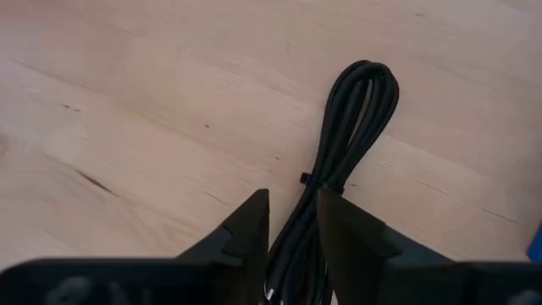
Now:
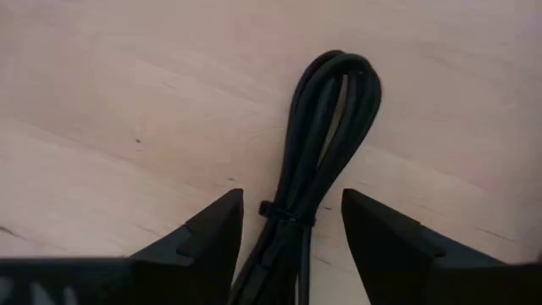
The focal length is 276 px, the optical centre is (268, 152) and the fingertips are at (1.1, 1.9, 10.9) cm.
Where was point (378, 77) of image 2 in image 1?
[396, 81]
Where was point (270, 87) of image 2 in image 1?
[310, 89]
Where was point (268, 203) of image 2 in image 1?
[307, 174]
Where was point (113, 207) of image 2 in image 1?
[186, 176]
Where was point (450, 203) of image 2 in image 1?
[455, 186]
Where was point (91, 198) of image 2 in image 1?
[169, 169]
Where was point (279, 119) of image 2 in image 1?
[316, 113]
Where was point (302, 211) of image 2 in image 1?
[334, 181]
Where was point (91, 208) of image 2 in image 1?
[169, 177]
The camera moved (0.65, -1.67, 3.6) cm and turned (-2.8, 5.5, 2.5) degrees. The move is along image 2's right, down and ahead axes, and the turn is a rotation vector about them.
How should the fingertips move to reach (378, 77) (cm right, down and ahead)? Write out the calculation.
In image 1: (396, 81)
Lens distortion: small
With the camera's turn undone = (396, 81) rotated by (2.8, -5.5, -2.5) degrees = (363, 65)
Disparity in x = 363 - 378 = -15 px
Pixels from centre = 363 - 268 = 95 px
Depth = (focal length * move right - pixels from centre * move ahead) / disparity = (276 * 0.65 - 95 * 3.6) / (-15) = (179.4 - 342) / (-15) = -162.6 / (-15) = 10.8 cm
Right of the camera = (x - centre x) * depth / focal length = (378 - 268) * 10.8 / 276 = 4.3 cm
Down from the camera = (y - centre y) * depth / focal length = (77 - 152) * 10.8 / 276 = -2.9 cm
Offset = (right, down, depth) - fingertips = (4.3, -2.9, 10.8) - (1.1, 1.9, 10.9) = (3.2, -4.8, -0.1) cm
Between the fingers? no
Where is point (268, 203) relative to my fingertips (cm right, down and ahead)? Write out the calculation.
In image 1: (307, 174)
Lens distortion: small
With the camera's turn undone = (307, 174) rotated by (2.8, -5.5, -2.5) degrees = (281, 159)
Disparity in y = 159 - 203 = -44 px
Pixels from centre = 159 - 152 = 7 px
Depth = (focal length * move down - pixels from centre * move ahead) / disparity = (276 * (-1.67) - 7 * 3.6) / (-44) = (-460.92 - 25.2) / (-44) = -486.12 / (-44) = 11.0 cm
Right of the camera = (x - centre x) * depth / focal length = (268 - 268) * 11.0 / 276 = 0.0 cm
Down from the camera = (y - centre y) * depth / focal length = (203 - 152) * 11.0 / 276 = 2.0 cm
Offset = (right, down, depth) - fingertips = (0.0, 2.0, 11.0) - (1.1, 1.9, 10.9) = (-1.1, 0.1, 0.1) cm
Between the fingers? yes
